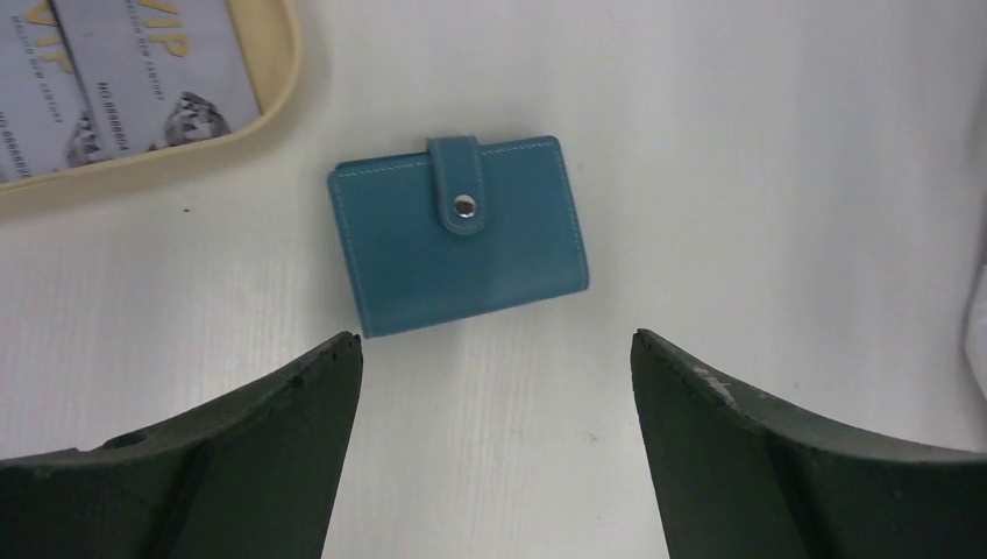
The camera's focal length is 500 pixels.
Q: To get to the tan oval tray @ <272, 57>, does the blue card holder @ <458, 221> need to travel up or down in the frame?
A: up
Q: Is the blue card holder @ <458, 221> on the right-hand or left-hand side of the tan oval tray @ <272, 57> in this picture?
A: right
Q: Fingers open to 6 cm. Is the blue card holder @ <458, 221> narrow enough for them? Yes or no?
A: no
